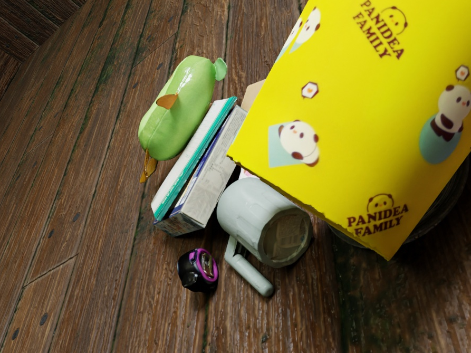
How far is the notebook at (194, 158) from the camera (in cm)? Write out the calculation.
Edge pixels: (229, 97), (154, 217)
Physical size ≈ 22.1 cm
Size in the image = sqrt((229 - 154)^2 + (217 - 97)^2) = 142 px
Focal length ≈ 480 px
Distance = focal length * physical size / size in the image = 480 * 22.1 / 142 = 74.7 cm
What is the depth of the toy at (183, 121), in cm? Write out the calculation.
Edge pixels: (221, 58), (139, 182)
Physical size ≈ 25.6 cm
Size in the image = sqrt((221 - 139)^2 + (182 - 58)^2) = 149 px
Distance = focal length * physical size / size in the image = 480 * 25.6 / 149 = 82.5 cm
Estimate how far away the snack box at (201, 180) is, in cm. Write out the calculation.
Edge pixels: (246, 112), (163, 231)
Physical size ≈ 22.4 cm
Size in the image = sqrt((246 - 163)^2 + (231 - 112)^2) = 145 px
Distance = focal length * physical size / size in the image = 480 * 22.4 / 145 = 74.2 cm
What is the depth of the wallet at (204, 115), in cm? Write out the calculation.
Edge pixels: (212, 99), (188, 140)
Physical size ≈ 9.0 cm
Size in the image = sqrt((212 - 188)^2 + (140 - 99)^2) = 48 px
Distance = focal length * physical size / size in the image = 480 * 9.0 / 48 = 90.0 cm
